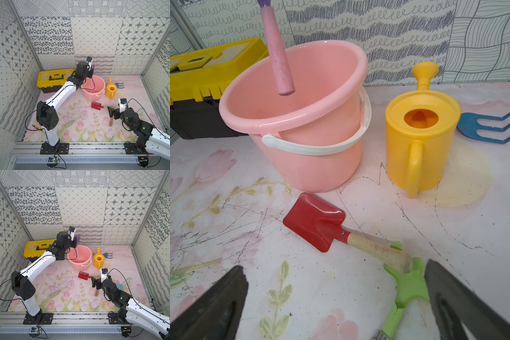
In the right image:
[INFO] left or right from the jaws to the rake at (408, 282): right
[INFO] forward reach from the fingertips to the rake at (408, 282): 0.092m
